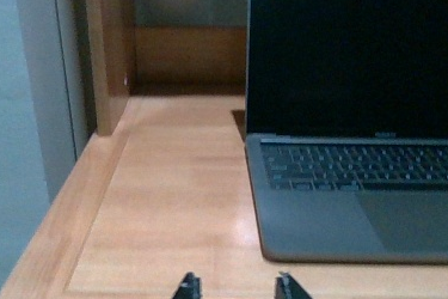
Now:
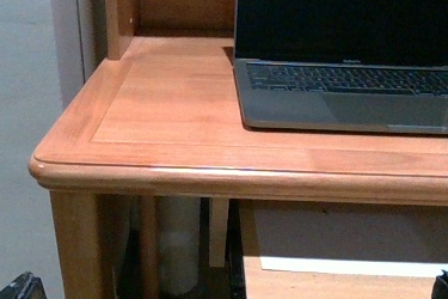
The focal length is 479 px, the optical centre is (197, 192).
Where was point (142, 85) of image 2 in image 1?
[137, 178]
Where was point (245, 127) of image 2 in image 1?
[265, 257]
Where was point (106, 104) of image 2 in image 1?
[92, 215]
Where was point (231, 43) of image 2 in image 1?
[241, 105]
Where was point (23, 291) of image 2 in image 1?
on the gripper
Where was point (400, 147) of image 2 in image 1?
out of view
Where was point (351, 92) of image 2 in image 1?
[393, 190]
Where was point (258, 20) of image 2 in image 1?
[275, 89]
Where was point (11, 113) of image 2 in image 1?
out of view
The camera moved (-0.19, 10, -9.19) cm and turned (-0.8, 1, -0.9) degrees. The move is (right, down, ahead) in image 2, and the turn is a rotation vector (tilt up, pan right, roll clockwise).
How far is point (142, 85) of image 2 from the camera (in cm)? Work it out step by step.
Same point in image 1: (137, 178)
Lens distortion: small
With the camera's turn undone = (137, 178) rotated by (0.8, -1, 0.9) degrees = (129, 170)
Parallax in y = 170 - 85 = 85 px
Pixels from centre = 170 - 192 = -22 px
Depth = (focal length * move down - pixels from centre * move ahead) / parallax = (479 * 10 - (-22) * (-9.19)) / 85 = (4790 - 202.18) / 85 = 4587.82 / 85 = 54.0 cm
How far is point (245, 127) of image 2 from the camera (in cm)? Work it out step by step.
Same point in image 1: (265, 257)
Lens distortion: small
With the camera's turn undone = (265, 257) rotated by (0.8, -1, 0.9) degrees = (255, 251)
Parallax in y = 251 - 127 = 124 px
Pixels from centre = 251 - 192 = 59 px
Depth = (focal length * move down - pixels from centre * move ahead) / parallax = (479 * 10 - 59 * (-9.19)) / 124 = (4790 - (-542.21)) / 124 = 5332.21 / 124 = 43.0 cm
